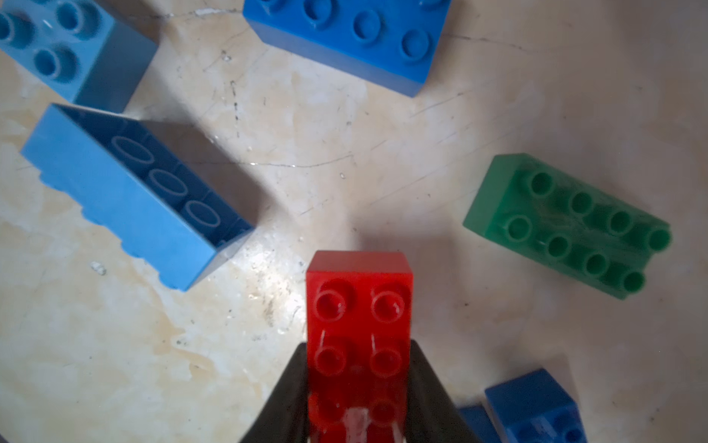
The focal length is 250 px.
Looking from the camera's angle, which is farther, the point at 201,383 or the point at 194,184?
the point at 201,383

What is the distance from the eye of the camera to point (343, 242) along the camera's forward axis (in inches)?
4.52

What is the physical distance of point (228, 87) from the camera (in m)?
0.103

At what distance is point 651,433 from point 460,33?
208 millimetres

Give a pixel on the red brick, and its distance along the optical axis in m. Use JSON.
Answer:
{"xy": [357, 301], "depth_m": 0.077}

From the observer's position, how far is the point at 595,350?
12.4 cm

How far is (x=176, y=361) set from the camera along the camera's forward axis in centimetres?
12.5

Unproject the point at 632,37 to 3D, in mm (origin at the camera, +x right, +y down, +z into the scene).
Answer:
(112, -69, 100)

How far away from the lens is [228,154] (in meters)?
0.108

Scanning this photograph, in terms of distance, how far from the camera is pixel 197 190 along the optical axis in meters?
0.104

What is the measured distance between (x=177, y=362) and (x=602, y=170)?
213 millimetres

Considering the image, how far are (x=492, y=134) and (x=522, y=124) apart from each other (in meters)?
0.013

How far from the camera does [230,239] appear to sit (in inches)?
3.85

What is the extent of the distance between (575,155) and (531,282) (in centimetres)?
5.5

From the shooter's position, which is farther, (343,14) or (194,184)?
(194,184)

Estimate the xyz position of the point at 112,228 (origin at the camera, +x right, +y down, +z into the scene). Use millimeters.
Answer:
(-78, 2, 82)

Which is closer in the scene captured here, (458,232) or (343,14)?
(343,14)

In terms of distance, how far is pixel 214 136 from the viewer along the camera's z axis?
0.350ft
